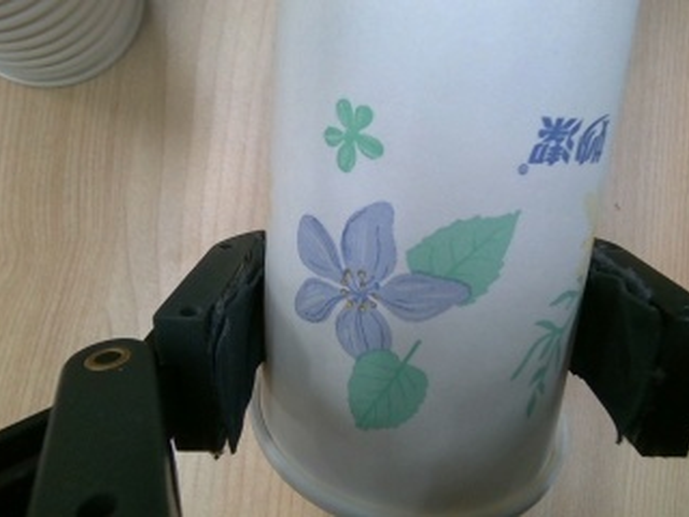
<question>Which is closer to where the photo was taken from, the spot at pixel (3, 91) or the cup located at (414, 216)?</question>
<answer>cup located at (414, 216)</answer>
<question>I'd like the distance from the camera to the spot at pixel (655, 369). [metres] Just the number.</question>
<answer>0.063</answer>
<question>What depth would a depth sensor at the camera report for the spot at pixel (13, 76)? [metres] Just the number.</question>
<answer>0.178</answer>
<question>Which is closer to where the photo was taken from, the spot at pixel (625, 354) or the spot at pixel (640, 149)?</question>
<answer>spot at pixel (625, 354)</answer>
